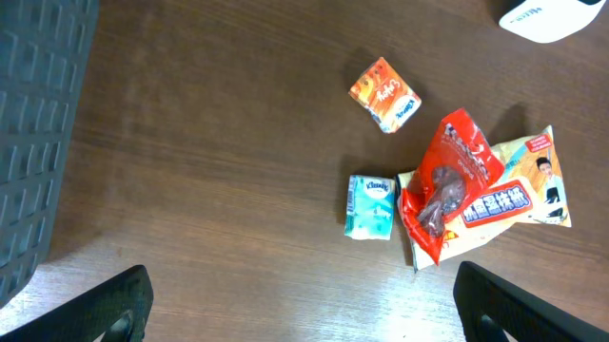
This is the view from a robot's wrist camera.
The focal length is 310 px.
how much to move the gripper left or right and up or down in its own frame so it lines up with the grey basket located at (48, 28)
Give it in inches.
Left by 7.8 in, then up by 2.7 in.
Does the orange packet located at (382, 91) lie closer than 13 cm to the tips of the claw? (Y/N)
N.
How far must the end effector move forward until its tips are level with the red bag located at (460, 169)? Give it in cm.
Approx. 24.6 cm.
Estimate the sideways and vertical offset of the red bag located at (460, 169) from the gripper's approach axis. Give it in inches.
Right by 6.9 in, then down by 3.1 in.
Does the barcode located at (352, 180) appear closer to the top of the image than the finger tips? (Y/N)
Y.
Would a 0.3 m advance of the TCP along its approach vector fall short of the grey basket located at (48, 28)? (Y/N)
N.
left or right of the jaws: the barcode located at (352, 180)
Right.
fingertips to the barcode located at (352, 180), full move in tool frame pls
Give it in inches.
Right by 2.3 in, then down by 4.0 in, then forward by 10.3 in.
